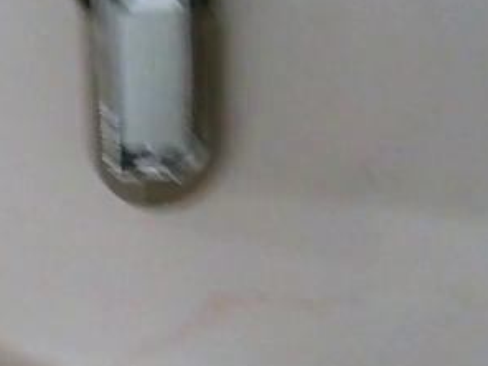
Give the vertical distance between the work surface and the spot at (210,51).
0.000 m.

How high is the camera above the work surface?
0.139 m.

